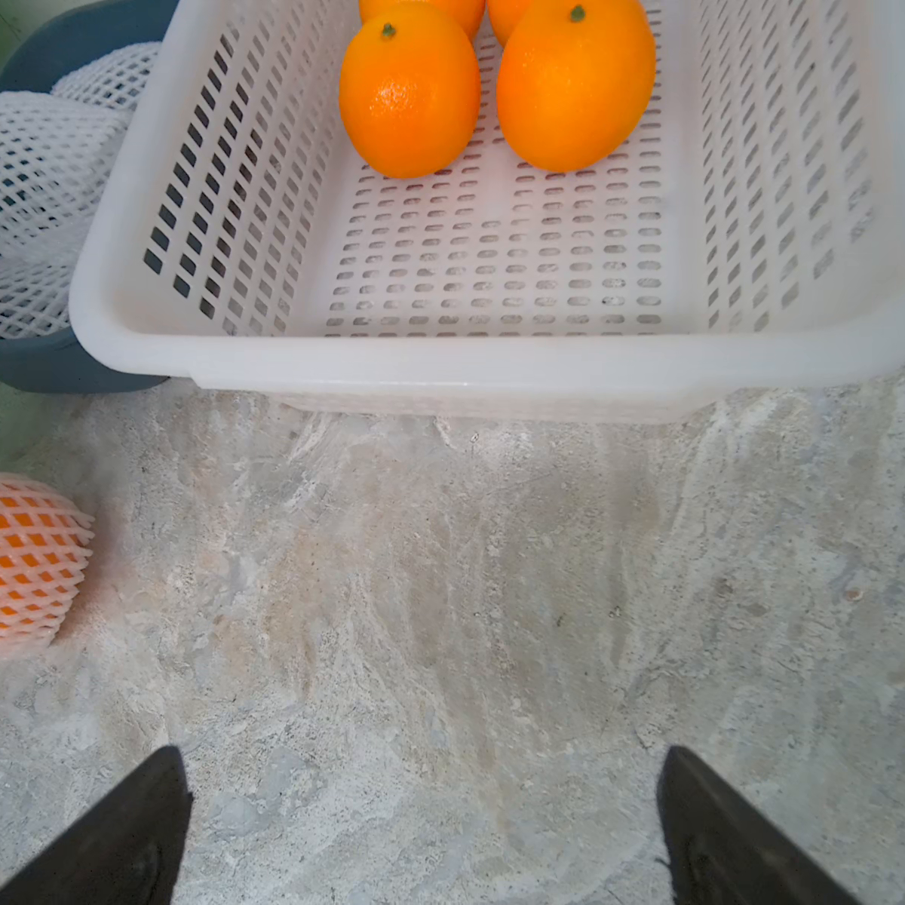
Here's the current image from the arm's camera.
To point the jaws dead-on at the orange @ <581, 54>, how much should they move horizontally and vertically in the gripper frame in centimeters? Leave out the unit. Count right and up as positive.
[7.3, 14.6]

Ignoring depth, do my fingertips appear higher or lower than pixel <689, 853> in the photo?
higher

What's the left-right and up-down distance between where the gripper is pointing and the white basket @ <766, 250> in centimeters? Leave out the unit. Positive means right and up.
[12.8, 7.5]

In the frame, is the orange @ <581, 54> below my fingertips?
no

